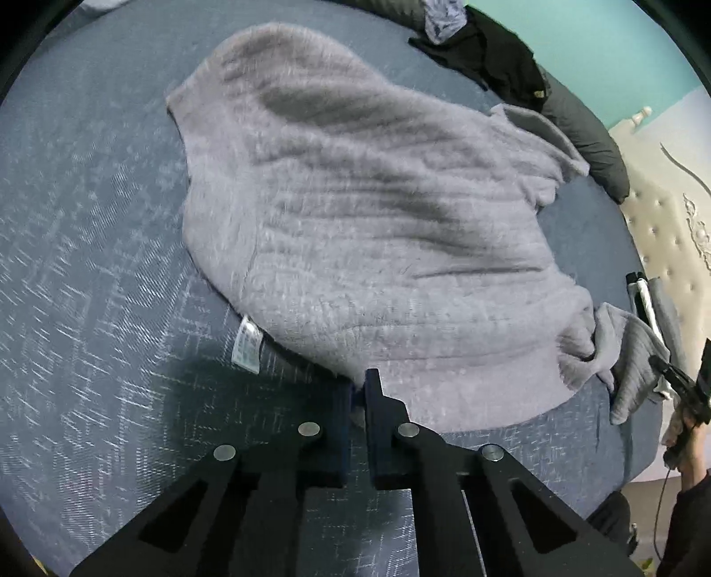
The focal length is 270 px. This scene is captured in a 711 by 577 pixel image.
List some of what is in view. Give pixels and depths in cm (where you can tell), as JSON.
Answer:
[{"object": "bed", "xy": [89, 266]}, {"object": "grey sweater", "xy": [378, 213], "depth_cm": 16.3}]

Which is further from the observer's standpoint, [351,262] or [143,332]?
[351,262]

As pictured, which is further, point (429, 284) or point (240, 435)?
point (429, 284)

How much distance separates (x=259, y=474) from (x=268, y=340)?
0.251 ft

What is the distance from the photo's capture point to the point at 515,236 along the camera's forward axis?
169mm

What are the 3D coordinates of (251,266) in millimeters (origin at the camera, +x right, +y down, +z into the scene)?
(-53, -18, 132)

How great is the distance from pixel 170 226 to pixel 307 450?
0.421 feet

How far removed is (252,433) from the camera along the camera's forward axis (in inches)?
4.40

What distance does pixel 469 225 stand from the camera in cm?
16.0

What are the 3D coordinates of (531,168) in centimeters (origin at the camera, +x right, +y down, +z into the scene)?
(23.8, -18.0, 28.1)

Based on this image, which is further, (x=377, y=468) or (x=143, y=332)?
(x=143, y=332)

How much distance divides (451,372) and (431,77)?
462mm

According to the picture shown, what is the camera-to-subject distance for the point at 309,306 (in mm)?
134

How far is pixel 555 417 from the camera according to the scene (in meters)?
0.212

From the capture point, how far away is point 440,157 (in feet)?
0.516

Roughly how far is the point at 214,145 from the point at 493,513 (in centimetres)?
22.2

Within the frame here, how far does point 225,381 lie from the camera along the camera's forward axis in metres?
0.113

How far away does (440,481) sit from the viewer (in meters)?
0.055
